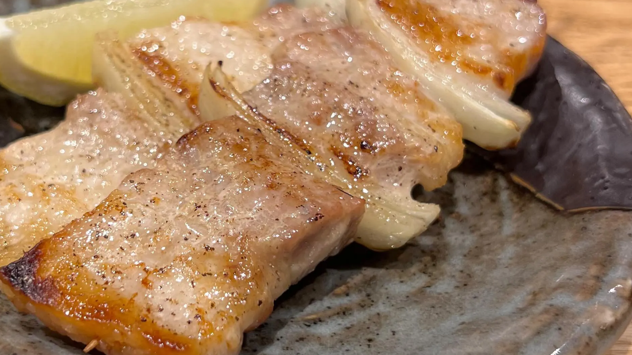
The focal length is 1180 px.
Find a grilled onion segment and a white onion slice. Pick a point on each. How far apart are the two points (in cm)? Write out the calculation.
Grilled onion segment: pixel (432, 75), depth ≈ 22.5 cm
White onion slice: pixel (137, 85), depth ≈ 22.4 cm
Gap in the image plane ≈ 5.6 cm
Depth gap = 22.5 − 22.4 = 0.1 cm
Total distance = √(gap in the image plane² + depth gap²) = √(5.6² + 0.1²) = 5.6 cm
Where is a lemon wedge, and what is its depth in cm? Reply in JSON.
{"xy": [73, 27], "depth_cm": 23.7}
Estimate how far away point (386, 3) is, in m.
0.232
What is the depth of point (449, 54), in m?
0.227
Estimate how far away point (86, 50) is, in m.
0.238
